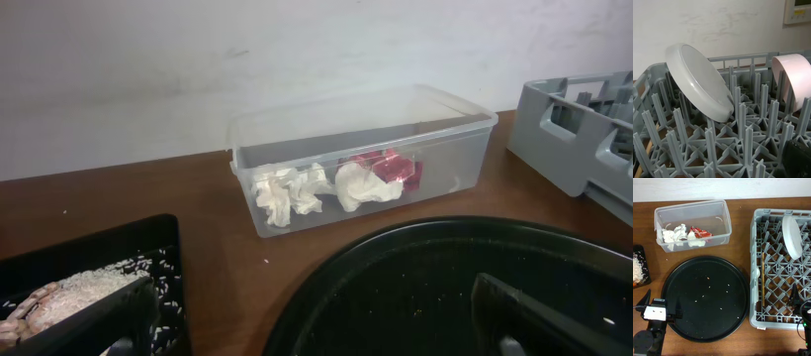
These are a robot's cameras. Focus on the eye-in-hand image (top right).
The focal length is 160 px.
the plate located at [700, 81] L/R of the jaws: left
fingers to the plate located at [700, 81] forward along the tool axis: 0.18 m
